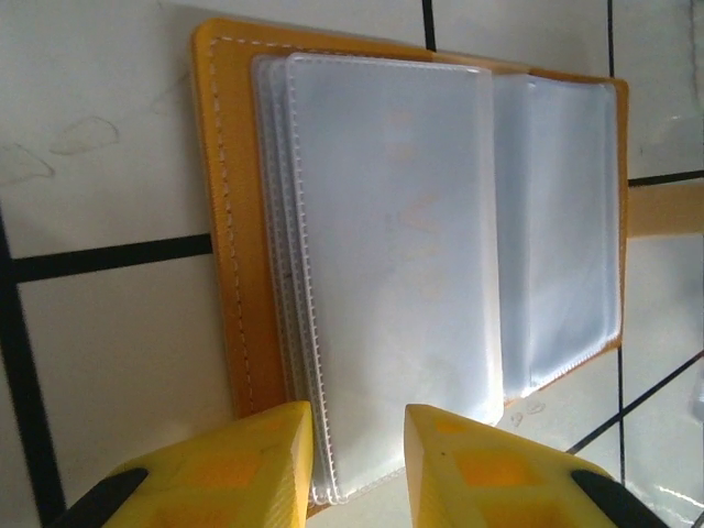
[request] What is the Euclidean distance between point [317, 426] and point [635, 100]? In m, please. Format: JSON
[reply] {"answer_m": 0.188}
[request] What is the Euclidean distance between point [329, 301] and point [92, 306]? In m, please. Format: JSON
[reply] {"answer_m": 0.043}
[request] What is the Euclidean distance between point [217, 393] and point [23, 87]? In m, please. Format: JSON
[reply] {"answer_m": 0.063}
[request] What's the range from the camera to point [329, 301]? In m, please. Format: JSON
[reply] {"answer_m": 0.091}
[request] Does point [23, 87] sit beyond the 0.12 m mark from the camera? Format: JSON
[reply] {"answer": false}
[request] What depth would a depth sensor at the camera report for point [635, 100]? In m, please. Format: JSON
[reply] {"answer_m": 0.182}
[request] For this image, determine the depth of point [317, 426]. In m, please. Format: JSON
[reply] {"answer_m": 0.091}
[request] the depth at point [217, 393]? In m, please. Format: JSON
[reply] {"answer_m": 0.089}
